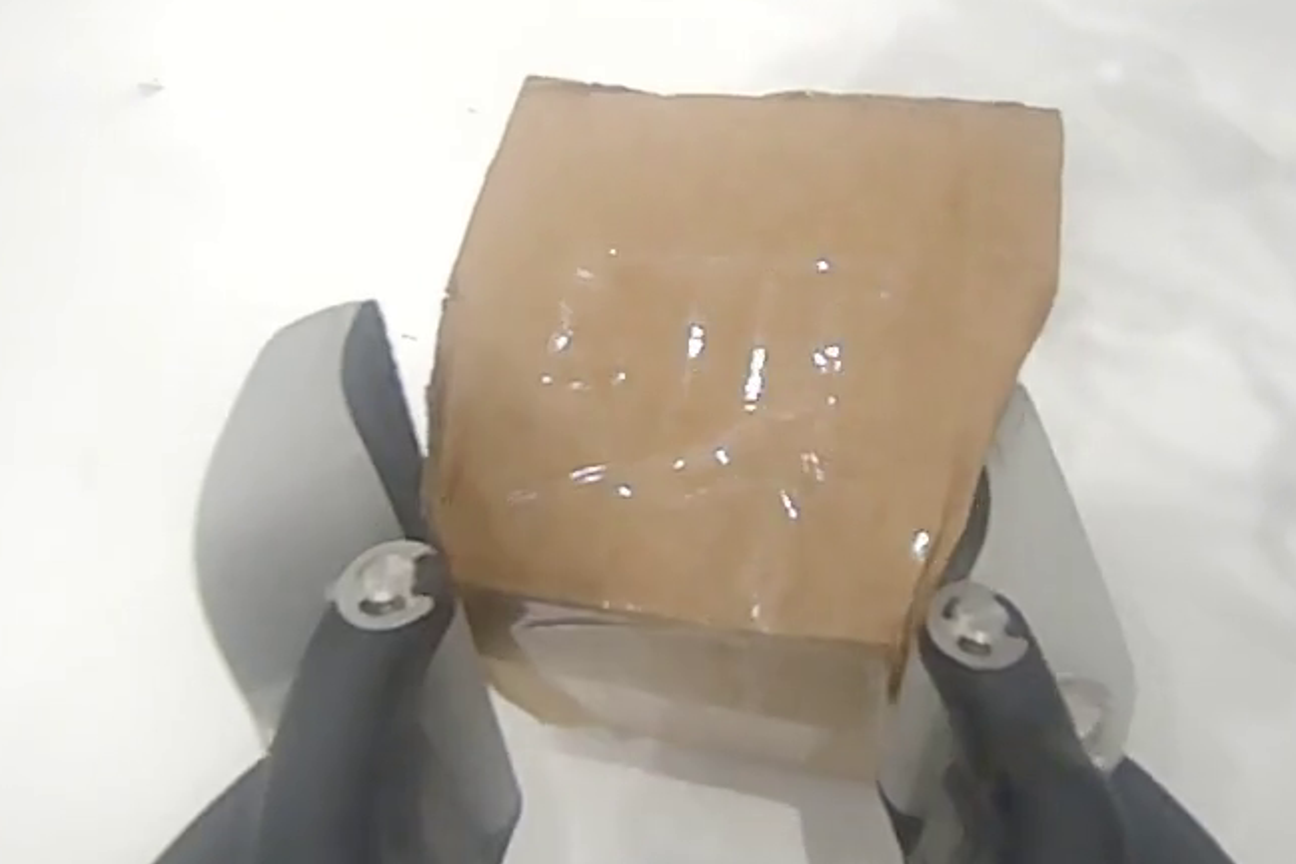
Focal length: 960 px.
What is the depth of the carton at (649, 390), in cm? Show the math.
Actual size ≈ 6.8 cm
Edge pixels: (435, 352), (986, 452)
Apparent size = √((986 − 435)² + (452 − 352)²) = 560 px
Distance from the camera = focal length × actual size ÷ apparent size = 960 × 6.8 ÷ 560 = 11.7 cm
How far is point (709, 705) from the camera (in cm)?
12.1
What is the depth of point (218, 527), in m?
0.10
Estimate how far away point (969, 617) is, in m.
0.09
